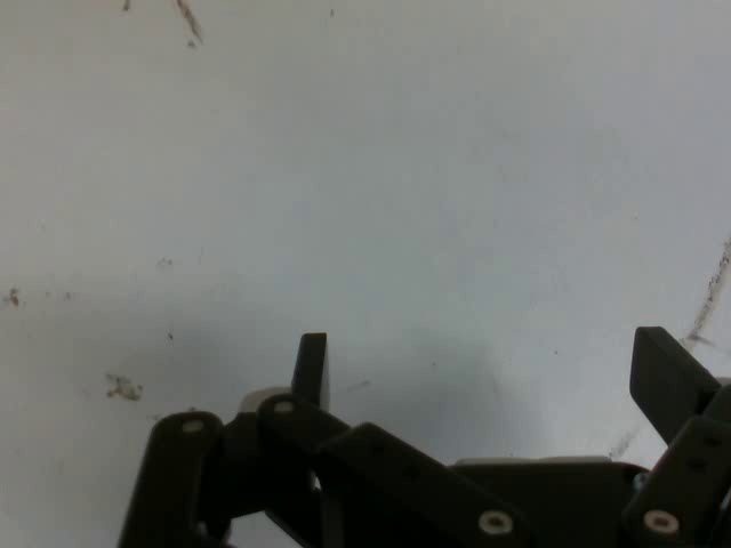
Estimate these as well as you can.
Prompt: Depth reading at the surface at x=603, y=433, in cm? Just the number.
Response: 29.9

Prompt: Is the surface at x=509, y=418 nearer to the point the photo was taken from than the surface at x=192, y=421?
Response: Nope

Prompt: How far is the surface at x=416, y=402 from me, looking through this camera, in cm? Just the number.
Response: 29.9

